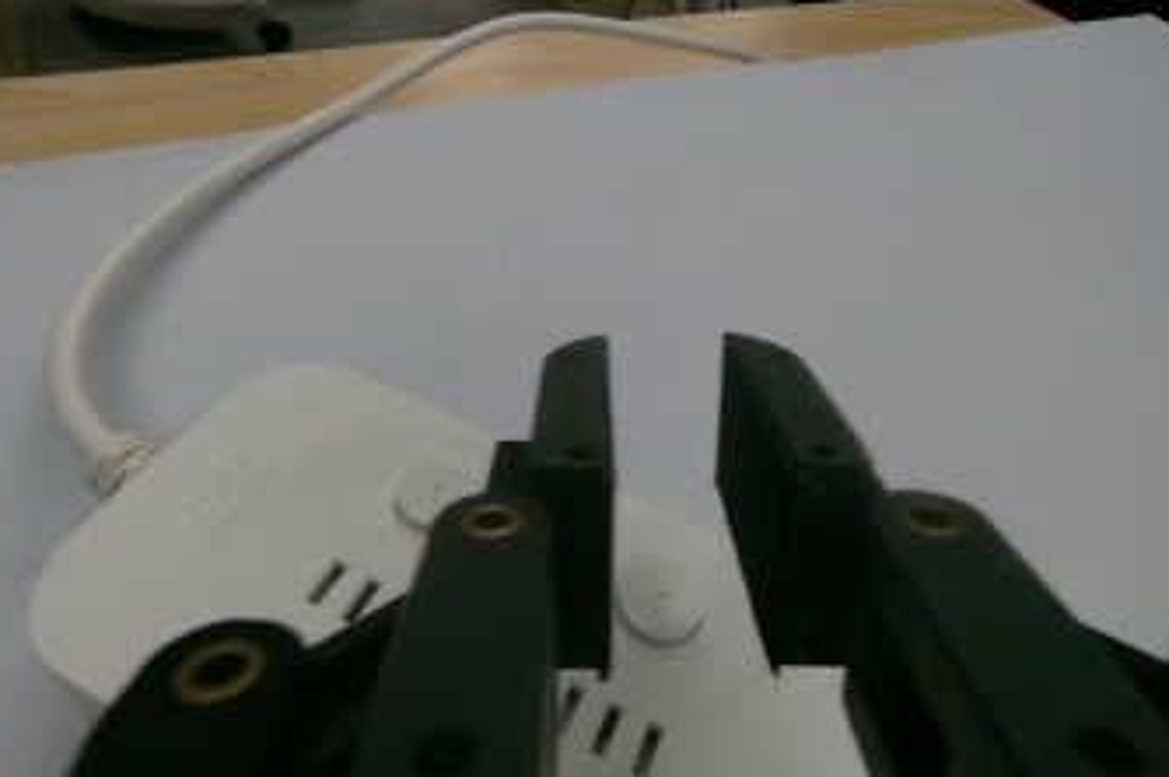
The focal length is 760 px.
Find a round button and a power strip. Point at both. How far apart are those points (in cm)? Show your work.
Round button: pixel (663, 600), depth ≈ 12.3 cm
Power strip: pixel (264, 526), depth ≈ 12.3 cm
Difference across the image ≈ 6.6 cm
Depth difference = 12.3 − 12.3 = 0.0 cm
Distance = √(difference across the image² + depth difference²) = √(6.6² + 0.0²) = 6.6 cm
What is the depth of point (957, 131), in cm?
32.1
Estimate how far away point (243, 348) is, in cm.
18.8
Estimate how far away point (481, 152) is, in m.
0.262
